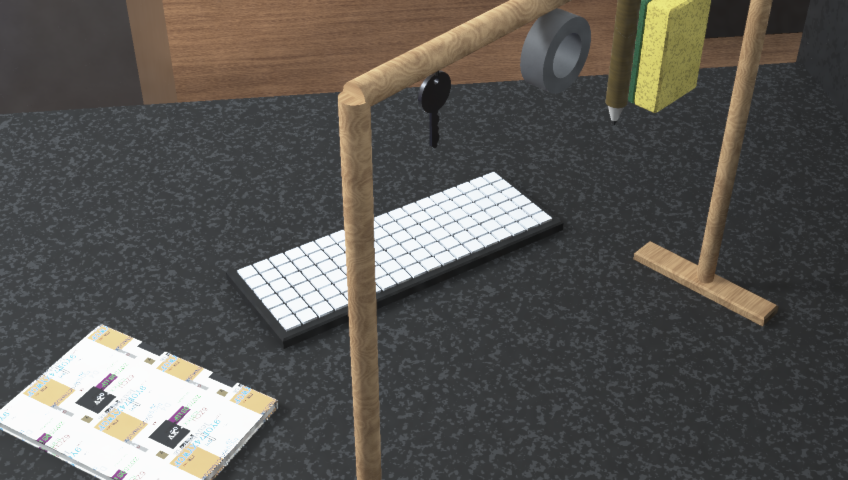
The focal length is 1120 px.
Which object, the point at (198, 197) or the key located at (433, 100), has more distance to the camera?
a. the key located at (433, 100)
b. the point at (198, 197)
Answer: b
Can you tell me whether the sponge located at (667, 51) or the keyboard located at (405, 255) is closer to the camera?
a. the keyboard
b. the sponge
Answer: b
Who is nearer to the camera, the point at (466, 183) or the point at (646, 102)?
a. the point at (466, 183)
b. the point at (646, 102)
Answer: b
From this vantage point, how far off is the point at (388, 290)?
a. 46 inches
b. 10 inches
c. 5 inches
d. 22 inches
Answer: a
Distance between the point at (266, 362) and the sponge located at (667, 51) please
a. 28 inches
b. 19 inches
Answer: b
Estimate depth: the point at (387, 339).
a. 45 inches
b. 181 inches
c. 90 inches
d. 363 inches
Answer: a
In this photo, does the point at (266, 362) lie less than 20 inches from the point the shot was taken from?
a. Yes
b. No
Answer: b
